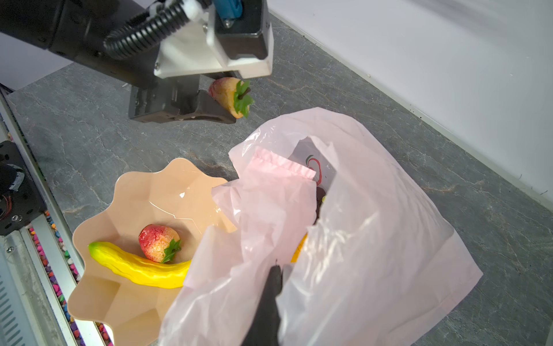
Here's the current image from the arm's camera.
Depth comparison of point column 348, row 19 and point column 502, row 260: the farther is point column 348, row 19.
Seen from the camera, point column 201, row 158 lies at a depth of 16.7 inches.
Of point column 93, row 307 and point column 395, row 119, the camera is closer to point column 93, row 307.
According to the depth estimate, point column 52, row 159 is 16.4 inches from the camera.
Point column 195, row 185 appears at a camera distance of 13.6 inches.
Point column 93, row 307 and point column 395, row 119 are 25.4 inches apart.
